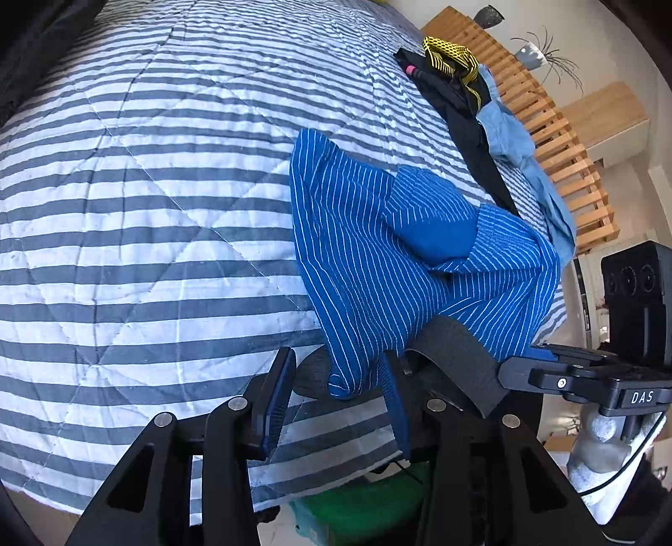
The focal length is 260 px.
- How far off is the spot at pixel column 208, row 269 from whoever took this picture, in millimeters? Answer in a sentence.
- The spot at pixel column 208, row 269 sits 132 mm from the camera.
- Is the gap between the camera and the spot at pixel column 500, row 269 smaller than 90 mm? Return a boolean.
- False
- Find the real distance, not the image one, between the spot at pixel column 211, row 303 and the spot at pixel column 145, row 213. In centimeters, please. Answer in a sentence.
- Measured in 3D, the distance from the spot at pixel column 211, row 303 to the spot at pixel column 145, row 213 is 6.9 cm.
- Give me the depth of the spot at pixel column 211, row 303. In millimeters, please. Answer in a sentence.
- In camera coordinates, the spot at pixel column 211, row 303 has a depth of 128 mm.
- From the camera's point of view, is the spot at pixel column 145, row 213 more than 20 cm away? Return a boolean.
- False
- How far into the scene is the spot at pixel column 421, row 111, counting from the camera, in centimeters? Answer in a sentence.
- Looking through the camera, the spot at pixel column 421, row 111 is about 31.9 cm away.
